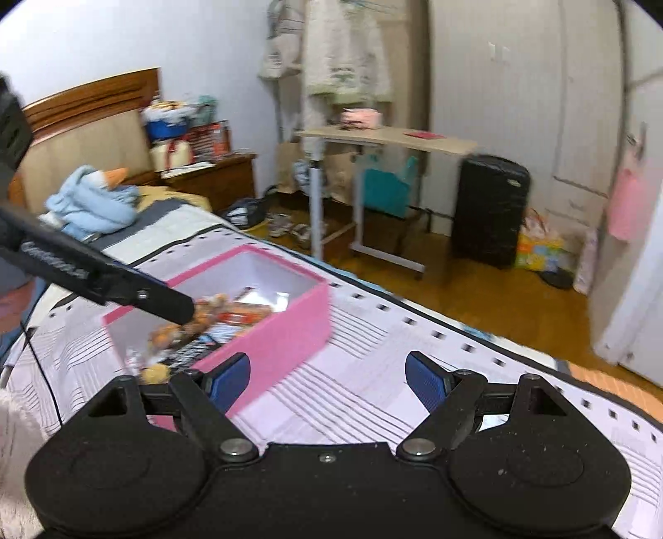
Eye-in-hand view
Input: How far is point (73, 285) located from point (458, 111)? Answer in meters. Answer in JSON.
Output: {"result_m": 1.682}
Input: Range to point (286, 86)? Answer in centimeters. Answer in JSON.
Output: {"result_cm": 168.6}
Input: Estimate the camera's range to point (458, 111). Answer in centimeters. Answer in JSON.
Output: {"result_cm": 129.0}
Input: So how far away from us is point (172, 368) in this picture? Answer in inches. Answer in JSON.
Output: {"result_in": 12.5}
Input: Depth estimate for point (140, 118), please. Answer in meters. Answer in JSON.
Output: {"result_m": 1.069}
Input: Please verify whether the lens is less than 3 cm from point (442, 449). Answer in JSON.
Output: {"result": false}
